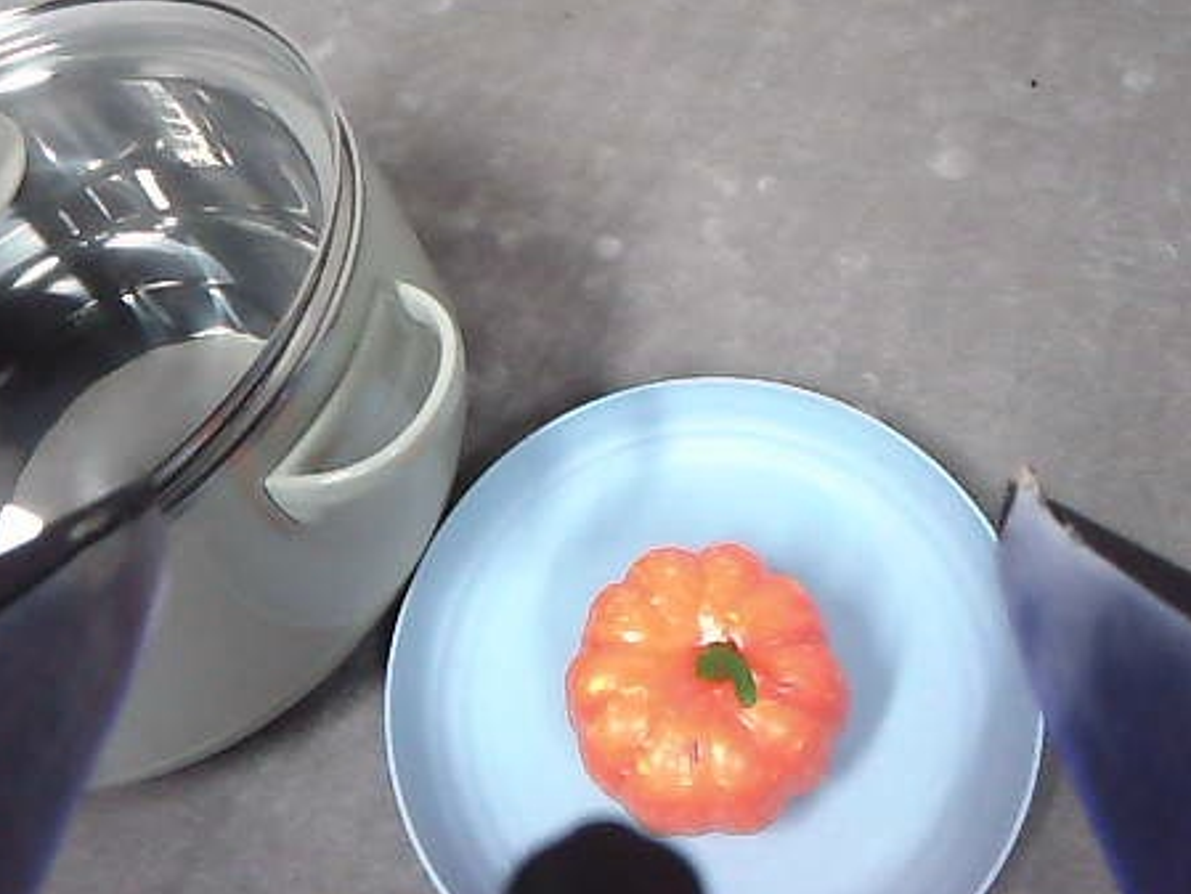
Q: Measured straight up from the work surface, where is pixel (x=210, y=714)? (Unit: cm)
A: 4.5 centimetres
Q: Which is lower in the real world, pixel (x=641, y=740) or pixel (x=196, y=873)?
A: pixel (x=196, y=873)
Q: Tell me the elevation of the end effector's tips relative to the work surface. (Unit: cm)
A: 26.5 centimetres
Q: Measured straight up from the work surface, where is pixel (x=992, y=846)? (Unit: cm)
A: 1.7 centimetres
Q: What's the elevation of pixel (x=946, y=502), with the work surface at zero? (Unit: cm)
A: 2.1 centimetres
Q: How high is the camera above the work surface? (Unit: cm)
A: 38.5 centimetres
